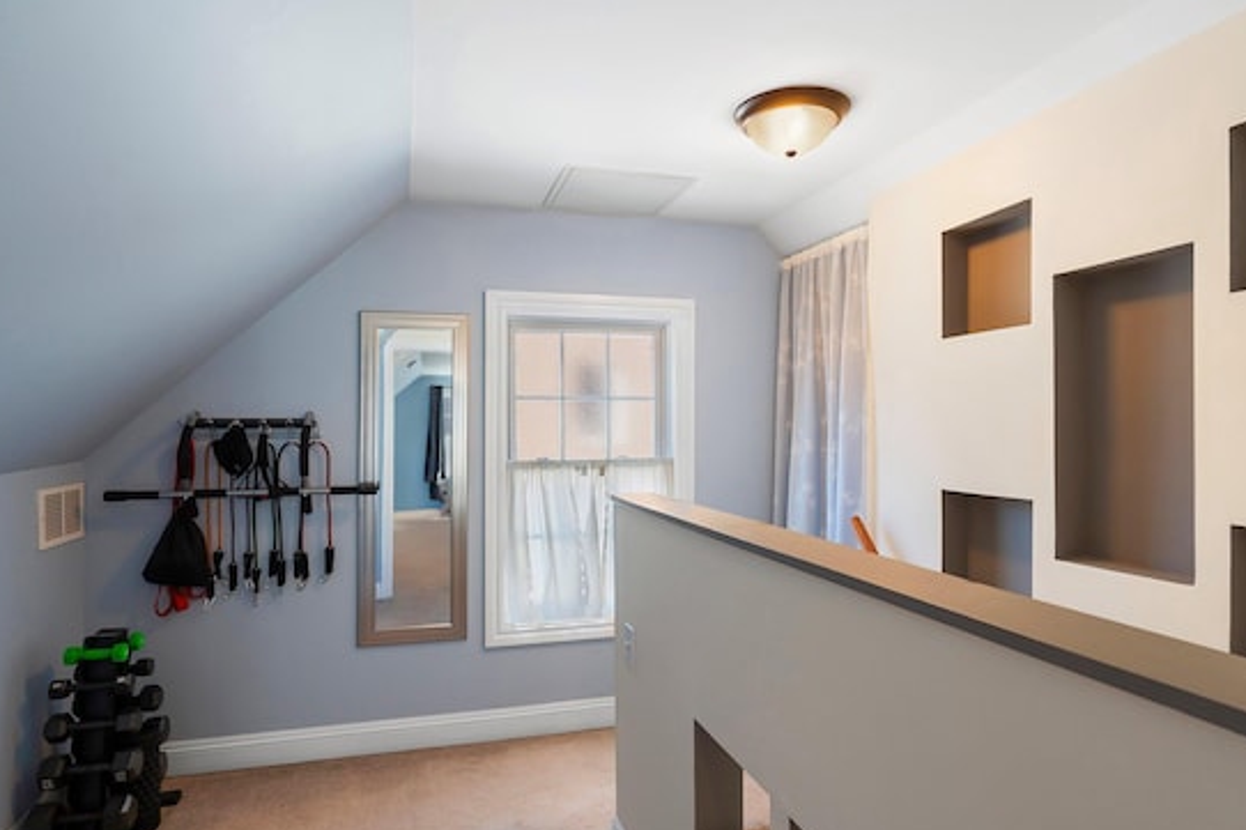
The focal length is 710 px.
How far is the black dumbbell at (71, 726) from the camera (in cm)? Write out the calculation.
Opposite edges: (43, 731), (144, 718)
Physical span ~ 34.3 cm
Apparent span = sqrt((144 - 43)**2 + (731 - 718)**2) = 102 px
Distance = focal length * physical span / apparent span = 710 * 34.3 / 102 = 238.8 cm
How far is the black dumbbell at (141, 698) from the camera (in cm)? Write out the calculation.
Opposite edges: (119, 703), (164, 695)
Physical span ~ 16.7 cm
Apparent span = sqrt((164 - 119)**2 + (703 - 695)**2) = 46 px
Distance = focal length * physical span / apparent span = 710 * 16.7 / 46 = 257.8 cm
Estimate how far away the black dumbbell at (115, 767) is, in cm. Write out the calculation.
Opposite edges: (39, 772), (144, 764)
Physical span ~ 35.5 cm
Apparent span = sqrt((144 - 39)**2 + (772 - 764)**2) = 105 px
Distance = focal length * physical span / apparent span = 710 * 35.5 / 105 = 240.0 cm
